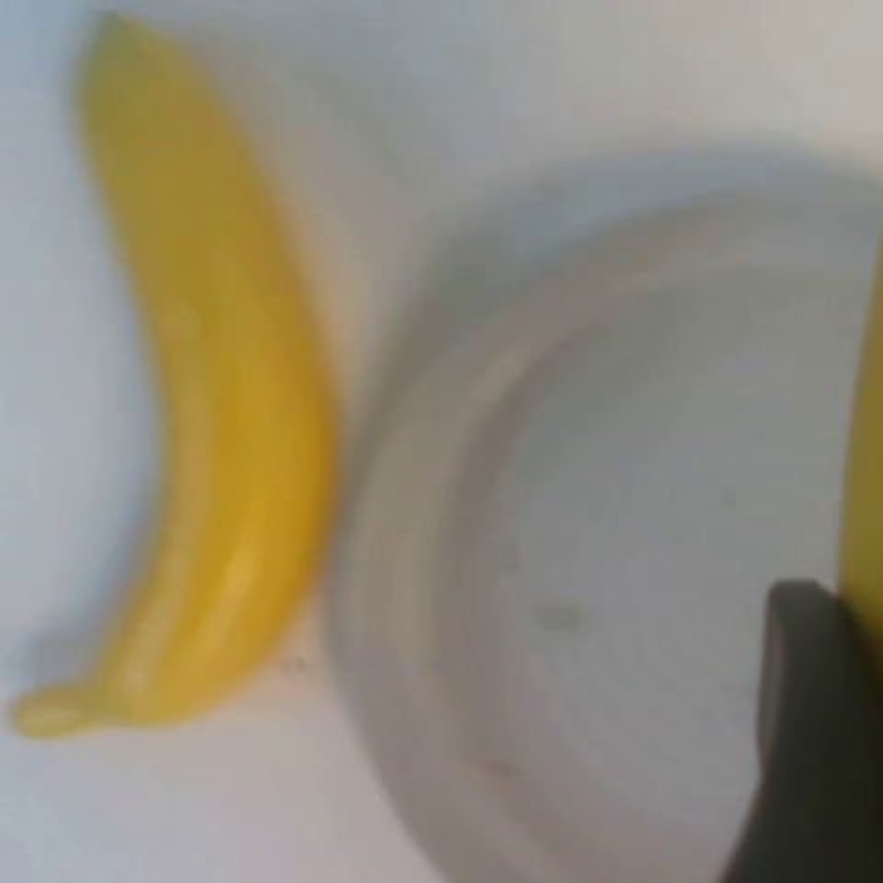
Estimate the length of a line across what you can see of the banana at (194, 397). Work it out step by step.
True size ≈ 15.3 cm
Edge pixels: (159, 723), (226, 109)
Size in pixels = sqrt((226 - 159)^2 + (723 - 109)^2) = 618 px
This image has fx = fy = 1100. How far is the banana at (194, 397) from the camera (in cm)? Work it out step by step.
Distance from the camera = focal length * true size / size in pixels = 1100 * 15.3 / 618 = 27.2 cm
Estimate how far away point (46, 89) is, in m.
0.29
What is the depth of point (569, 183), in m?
0.28
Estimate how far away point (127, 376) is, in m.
0.28
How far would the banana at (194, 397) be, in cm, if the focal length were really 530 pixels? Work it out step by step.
Distance from the camera = focal length * true size / size in pixels = 530 * 15.3 / 618 = 13.1 cm
